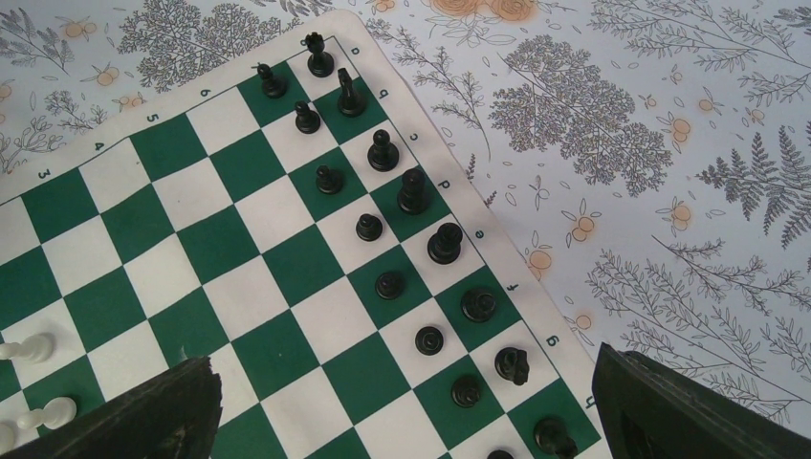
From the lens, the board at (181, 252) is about 244 millimetres away.
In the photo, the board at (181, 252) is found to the left of the gripper.
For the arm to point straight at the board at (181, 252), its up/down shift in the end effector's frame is 44 millimetres down.
